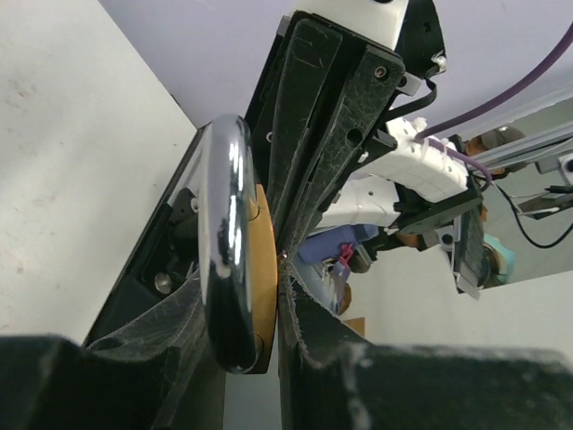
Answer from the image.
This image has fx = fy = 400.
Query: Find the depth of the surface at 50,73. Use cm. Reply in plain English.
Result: Along the camera's viewing axis, the surface at 50,73 is 49.1 cm out.
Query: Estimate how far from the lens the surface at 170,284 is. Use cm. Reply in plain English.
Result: The depth of the surface at 170,284 is 54.7 cm.
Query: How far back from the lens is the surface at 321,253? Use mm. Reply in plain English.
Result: The surface at 321,253 sits 956 mm from the camera.
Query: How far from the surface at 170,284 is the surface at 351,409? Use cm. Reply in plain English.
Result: Measured in 3D, the distance from the surface at 351,409 to the surface at 170,284 is 54.9 cm.
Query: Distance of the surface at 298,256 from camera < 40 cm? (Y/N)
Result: N
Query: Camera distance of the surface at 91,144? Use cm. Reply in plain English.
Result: The surface at 91,144 sits 51.4 cm from the camera.
